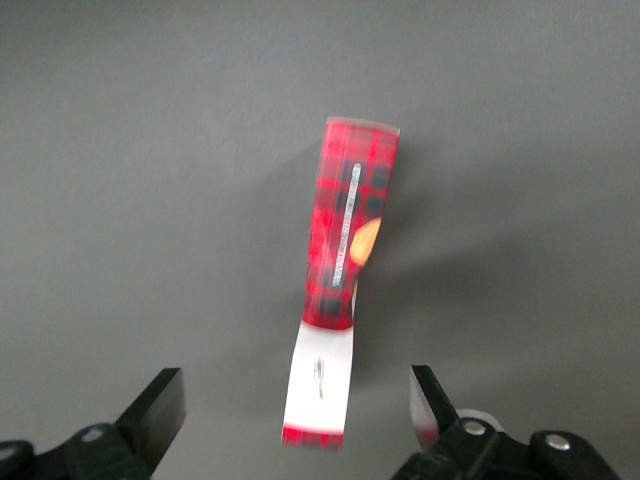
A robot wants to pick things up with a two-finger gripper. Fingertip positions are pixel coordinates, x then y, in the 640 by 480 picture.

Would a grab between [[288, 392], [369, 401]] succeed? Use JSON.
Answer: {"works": false, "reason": "off_balance"}

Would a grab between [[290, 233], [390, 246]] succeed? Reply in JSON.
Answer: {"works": true}

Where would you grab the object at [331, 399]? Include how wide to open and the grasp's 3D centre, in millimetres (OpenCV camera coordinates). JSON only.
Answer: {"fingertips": [[291, 282], [370, 295]], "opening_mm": 53, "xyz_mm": [5, 29, 256]}

